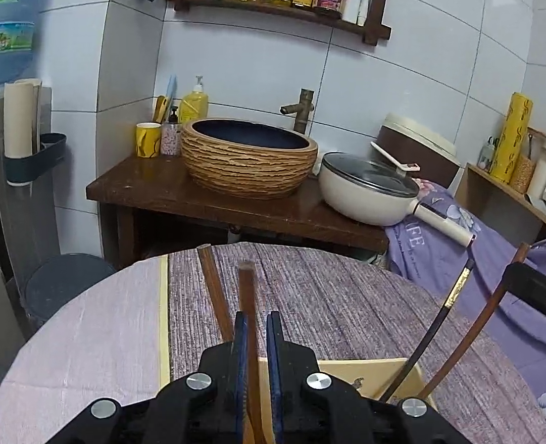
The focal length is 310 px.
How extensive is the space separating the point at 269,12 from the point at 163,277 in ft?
3.021

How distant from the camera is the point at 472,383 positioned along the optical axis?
0.368 metres

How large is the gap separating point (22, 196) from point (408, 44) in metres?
1.322

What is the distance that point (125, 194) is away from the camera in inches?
28.15

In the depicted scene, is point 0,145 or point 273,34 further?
point 273,34

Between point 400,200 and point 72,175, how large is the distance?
897mm

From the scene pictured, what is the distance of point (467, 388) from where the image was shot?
358mm

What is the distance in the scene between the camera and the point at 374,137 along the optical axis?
3.681 ft

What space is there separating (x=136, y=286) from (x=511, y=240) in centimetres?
128.9

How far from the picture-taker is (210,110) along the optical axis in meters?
1.076

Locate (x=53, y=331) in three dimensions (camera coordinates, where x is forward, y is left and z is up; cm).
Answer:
(31.1, 28.3, -13.9)

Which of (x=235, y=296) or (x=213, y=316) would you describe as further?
(x=235, y=296)

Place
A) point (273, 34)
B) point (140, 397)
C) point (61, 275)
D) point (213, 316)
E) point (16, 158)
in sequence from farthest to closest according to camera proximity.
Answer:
point (273, 34), point (61, 275), point (16, 158), point (213, 316), point (140, 397)

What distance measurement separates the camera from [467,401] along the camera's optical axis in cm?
33.5

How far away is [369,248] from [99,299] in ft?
2.070

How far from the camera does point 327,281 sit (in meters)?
0.544

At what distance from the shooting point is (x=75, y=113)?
67.6 centimetres

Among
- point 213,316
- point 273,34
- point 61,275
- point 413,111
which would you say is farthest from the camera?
point 413,111

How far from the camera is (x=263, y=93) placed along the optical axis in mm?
1052

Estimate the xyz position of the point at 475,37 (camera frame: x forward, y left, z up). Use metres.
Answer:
(0.902, -0.834, 0.764)

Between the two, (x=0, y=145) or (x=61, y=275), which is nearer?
(x=0, y=145)

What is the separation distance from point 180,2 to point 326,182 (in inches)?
31.57

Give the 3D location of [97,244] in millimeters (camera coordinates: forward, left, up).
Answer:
(861, 546, -65)
